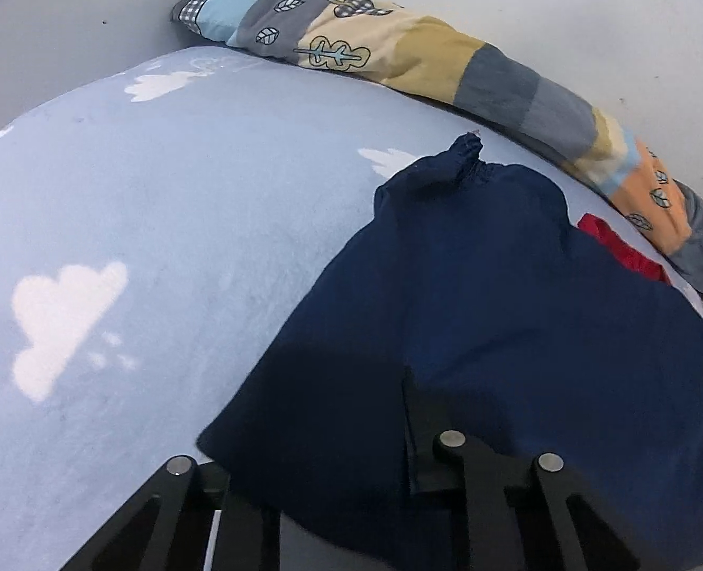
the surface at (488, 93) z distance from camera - 38.0 centimeters
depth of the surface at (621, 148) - 33.7 centimeters
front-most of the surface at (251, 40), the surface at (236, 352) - the surface at (236, 352)
